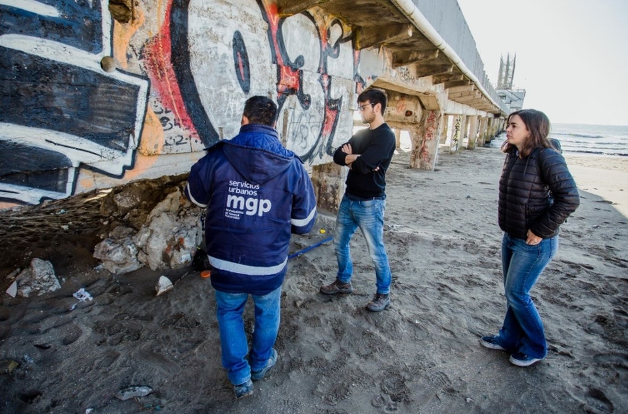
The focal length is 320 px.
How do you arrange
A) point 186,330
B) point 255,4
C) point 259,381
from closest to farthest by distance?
point 259,381
point 186,330
point 255,4

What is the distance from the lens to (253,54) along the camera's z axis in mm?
3862

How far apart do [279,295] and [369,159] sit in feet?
5.15

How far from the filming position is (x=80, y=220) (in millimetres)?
4944

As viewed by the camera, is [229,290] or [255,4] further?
[255,4]

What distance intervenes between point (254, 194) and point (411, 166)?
12525 mm

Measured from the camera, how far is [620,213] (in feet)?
26.4

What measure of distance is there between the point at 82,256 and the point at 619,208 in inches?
465

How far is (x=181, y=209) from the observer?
451 cm

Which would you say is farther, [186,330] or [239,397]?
[186,330]

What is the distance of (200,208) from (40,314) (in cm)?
211

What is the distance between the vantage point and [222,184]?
206cm

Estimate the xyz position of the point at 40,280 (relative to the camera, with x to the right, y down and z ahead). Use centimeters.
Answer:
(-294, 79, 335)

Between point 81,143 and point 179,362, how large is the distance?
1.99 metres

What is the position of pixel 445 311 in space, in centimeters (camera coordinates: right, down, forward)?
(147, 116, 365)

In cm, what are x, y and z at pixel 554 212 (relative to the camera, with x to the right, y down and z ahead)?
(176, 4, 239)

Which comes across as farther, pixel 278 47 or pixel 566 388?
pixel 278 47

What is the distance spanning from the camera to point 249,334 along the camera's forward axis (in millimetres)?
3084

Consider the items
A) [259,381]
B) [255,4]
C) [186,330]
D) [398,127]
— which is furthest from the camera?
[398,127]

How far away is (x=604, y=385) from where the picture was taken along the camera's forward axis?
2.71m

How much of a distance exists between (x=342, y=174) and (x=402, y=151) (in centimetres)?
1349

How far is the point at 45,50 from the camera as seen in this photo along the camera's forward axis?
2211 mm

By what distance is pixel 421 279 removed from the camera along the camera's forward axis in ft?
14.2
